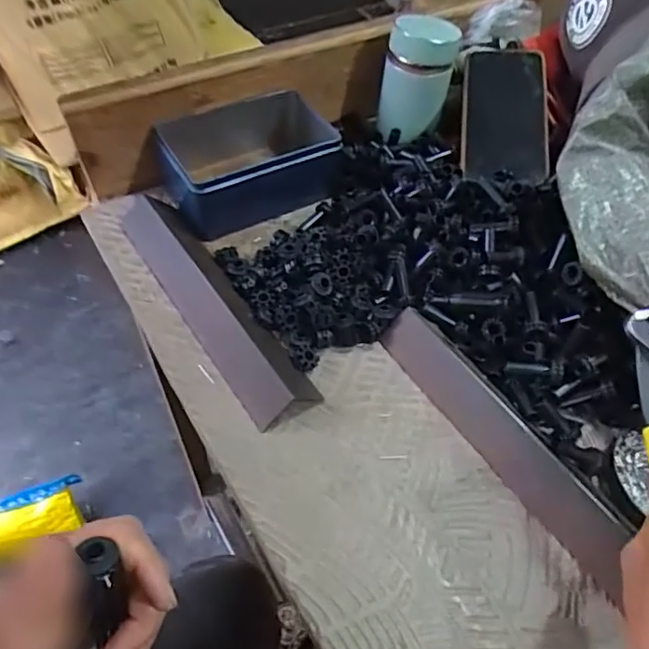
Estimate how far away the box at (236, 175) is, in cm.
51.7
